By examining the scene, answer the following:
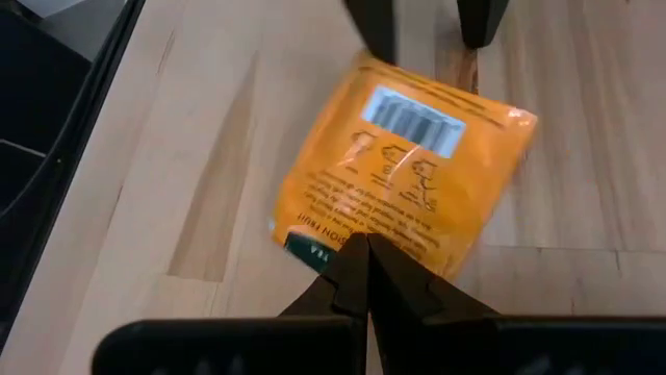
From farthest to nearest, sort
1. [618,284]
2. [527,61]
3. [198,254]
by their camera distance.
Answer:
[198,254] → [527,61] → [618,284]

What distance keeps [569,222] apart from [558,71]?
43 mm

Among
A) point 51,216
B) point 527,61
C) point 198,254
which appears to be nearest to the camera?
point 527,61

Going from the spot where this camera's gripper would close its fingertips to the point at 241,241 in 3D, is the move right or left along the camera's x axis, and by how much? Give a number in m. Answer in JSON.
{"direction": "left", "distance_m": 0.043}

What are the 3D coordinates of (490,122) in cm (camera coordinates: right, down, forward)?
(4.1, -1.8, 9.1)

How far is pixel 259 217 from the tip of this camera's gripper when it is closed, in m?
0.039

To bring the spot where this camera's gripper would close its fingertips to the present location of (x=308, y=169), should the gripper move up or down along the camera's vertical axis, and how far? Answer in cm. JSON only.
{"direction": "up", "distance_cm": 2.5}

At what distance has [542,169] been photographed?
88mm

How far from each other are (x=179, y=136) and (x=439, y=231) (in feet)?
0.373

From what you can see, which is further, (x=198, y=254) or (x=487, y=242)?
(x=198, y=254)

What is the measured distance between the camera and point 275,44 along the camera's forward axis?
13.9cm

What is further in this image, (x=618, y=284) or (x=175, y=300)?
(x=175, y=300)

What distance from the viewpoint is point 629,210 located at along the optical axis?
78 millimetres

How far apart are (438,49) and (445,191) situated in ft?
0.165

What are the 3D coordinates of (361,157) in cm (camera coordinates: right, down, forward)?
(0.7, -0.9, 10.1)

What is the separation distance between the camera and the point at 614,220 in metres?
0.078

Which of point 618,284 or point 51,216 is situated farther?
point 51,216

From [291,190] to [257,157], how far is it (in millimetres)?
25

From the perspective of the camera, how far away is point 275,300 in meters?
0.100

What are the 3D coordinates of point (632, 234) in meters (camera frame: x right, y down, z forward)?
(0.067, 0.011, 0.076)

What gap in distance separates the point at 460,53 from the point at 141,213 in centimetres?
13.4

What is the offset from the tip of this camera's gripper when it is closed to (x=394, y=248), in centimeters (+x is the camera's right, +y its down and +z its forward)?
(0.4, -0.3, -1.9)

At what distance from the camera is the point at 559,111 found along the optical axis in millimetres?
90

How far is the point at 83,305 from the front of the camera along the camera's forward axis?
0.132 m

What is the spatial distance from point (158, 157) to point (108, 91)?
65 mm

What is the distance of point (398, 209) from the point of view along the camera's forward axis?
0.308 ft

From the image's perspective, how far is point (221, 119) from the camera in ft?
0.448
